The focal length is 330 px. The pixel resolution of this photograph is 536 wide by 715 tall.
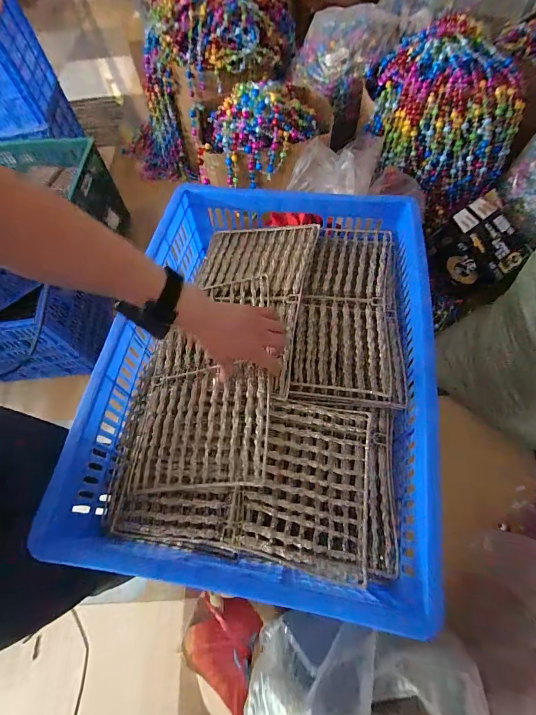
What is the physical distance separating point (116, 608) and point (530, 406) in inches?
60.92

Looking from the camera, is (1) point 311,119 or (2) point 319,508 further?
(1) point 311,119

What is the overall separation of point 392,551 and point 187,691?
89.6 cm

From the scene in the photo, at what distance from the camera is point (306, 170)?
1.212 metres

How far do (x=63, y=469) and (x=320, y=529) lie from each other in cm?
34.7

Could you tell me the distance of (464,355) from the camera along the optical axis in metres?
1.337

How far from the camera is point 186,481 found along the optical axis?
19.13 inches

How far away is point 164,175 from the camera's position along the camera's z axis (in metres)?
2.013

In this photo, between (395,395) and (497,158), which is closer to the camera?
(395,395)

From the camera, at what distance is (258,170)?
46.62 inches

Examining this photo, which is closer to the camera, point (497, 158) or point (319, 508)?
point (319, 508)

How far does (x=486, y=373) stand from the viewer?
1260 millimetres

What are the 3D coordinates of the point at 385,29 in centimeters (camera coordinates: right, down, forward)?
(44.2, -122.8, 125.2)

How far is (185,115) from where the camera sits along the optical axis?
5.357ft

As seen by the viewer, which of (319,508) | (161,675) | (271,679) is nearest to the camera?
(319,508)

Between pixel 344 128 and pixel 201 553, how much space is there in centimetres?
163.6

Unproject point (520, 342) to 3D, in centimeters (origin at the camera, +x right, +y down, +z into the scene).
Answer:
(89.2, -5.1, 117.7)

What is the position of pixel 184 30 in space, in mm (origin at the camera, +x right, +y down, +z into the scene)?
(-351, -1372, 1400)

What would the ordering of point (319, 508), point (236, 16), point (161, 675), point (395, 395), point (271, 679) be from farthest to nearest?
point (236, 16) → point (161, 675) → point (271, 679) → point (395, 395) → point (319, 508)

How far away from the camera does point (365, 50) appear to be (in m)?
1.316

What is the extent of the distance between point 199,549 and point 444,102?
1554 mm

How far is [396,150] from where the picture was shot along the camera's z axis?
128.4 centimetres

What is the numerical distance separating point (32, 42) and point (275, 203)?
170.3 cm
